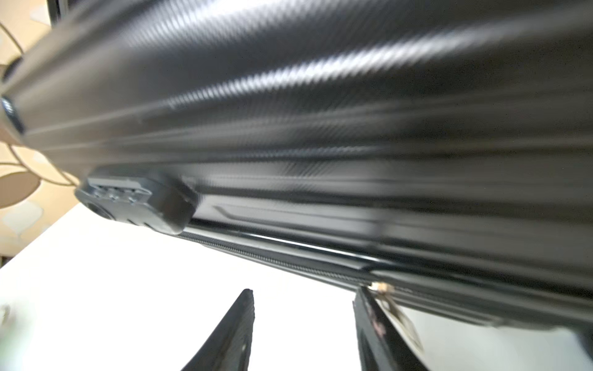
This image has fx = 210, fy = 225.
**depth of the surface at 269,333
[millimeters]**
190 mm.

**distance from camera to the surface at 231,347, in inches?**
2.7 in.

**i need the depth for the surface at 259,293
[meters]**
0.216 m.

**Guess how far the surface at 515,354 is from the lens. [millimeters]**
136 mm.

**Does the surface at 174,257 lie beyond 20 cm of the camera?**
Yes.

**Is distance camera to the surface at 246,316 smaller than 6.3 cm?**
No.

